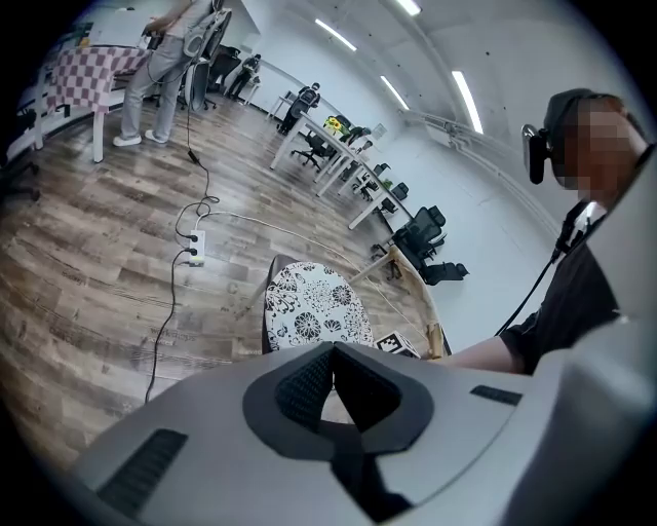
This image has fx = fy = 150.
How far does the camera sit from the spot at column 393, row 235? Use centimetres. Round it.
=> ~217 centimetres.
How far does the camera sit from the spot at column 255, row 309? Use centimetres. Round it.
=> ~74 centimetres.
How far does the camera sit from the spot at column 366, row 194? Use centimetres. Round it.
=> ~440 centimetres.
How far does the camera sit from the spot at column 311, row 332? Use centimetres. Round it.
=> ~42 centimetres.
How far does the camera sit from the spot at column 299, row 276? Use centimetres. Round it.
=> ~50 centimetres.
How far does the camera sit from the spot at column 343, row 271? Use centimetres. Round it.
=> ~149 centimetres.
